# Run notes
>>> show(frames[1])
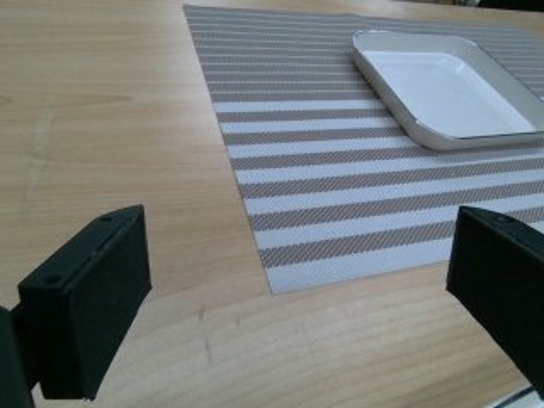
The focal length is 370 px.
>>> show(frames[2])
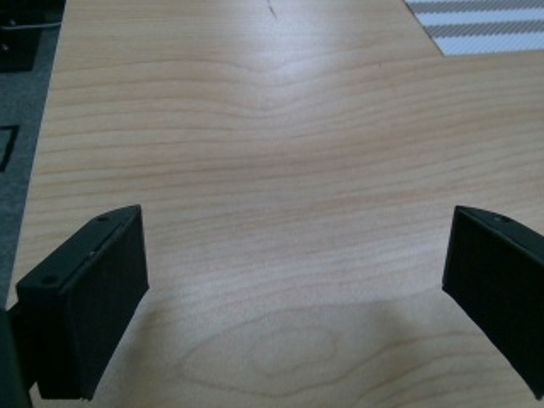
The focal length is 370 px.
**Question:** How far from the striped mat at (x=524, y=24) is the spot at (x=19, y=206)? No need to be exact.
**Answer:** approx. 946 mm

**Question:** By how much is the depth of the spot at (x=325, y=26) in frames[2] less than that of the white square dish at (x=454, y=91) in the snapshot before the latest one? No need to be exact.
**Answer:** 156 mm

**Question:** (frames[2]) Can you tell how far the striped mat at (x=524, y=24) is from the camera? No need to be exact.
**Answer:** approx. 207 mm

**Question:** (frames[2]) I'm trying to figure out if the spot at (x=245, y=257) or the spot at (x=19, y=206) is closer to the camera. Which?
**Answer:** the spot at (x=245, y=257)

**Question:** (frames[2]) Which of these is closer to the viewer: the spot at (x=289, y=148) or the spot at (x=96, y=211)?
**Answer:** the spot at (x=96, y=211)

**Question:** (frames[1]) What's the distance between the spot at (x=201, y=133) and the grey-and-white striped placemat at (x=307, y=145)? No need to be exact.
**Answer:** approx. 72 mm

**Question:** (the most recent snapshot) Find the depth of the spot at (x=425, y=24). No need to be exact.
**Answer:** approx. 199 mm

